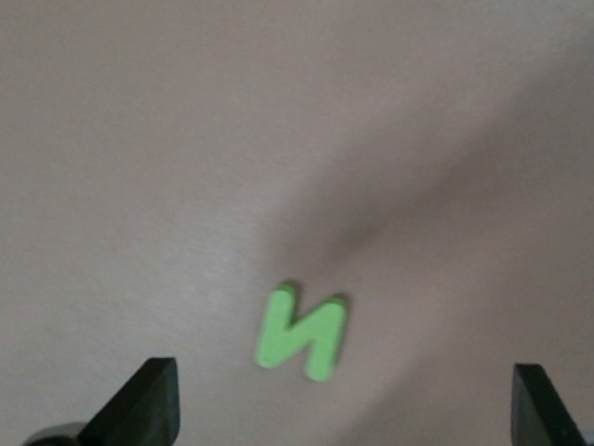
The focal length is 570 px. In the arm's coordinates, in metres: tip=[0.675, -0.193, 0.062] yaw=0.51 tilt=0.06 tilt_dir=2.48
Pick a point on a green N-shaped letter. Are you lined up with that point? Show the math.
Green N-shaped letter: pixel (286, 335)
Spot straight below the gripper: (359, 325)
Error right in the image ≈ -0.028 m
Error up in the image ≈ -0.001 m
Image right, in the arm's axes = (cos(yaw), sin(yaw)) = (cos(0.51), sin(0.51)) = (0.873, 0.488)
Image up, in the arm's axes = (-sin(yaw), cos(yaw)) = (-0.488, 0.873)
Move = error right × image right + error up × image up = -0.028 × (0.873, 0.488) + (-0.001) × (-0.488, 0.873) = (-0.024, -0.015) m
Goal = tip + move = (0.675, -0.193) + (-0.024, -0.015) = (0.651, -0.208) m
Length of the move = √((-0.024)² + (-0.015)²) = 0.028 m
Lined up (within 0.02 m)? 0.028 ≥ 0.02, so no
